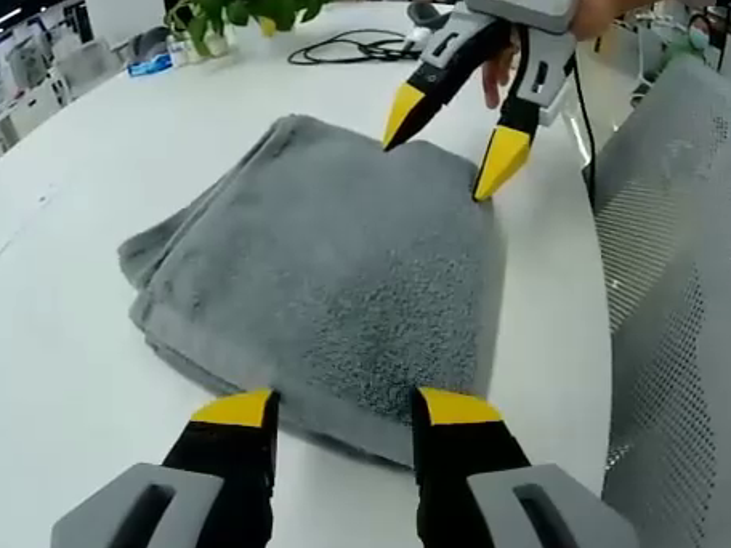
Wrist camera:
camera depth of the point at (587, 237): 22.0 cm
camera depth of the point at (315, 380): 12.5 cm
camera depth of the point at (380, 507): 12.3 cm
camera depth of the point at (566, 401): 14.5 cm
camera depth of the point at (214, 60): 62.5 cm
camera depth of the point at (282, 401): 12.2 cm
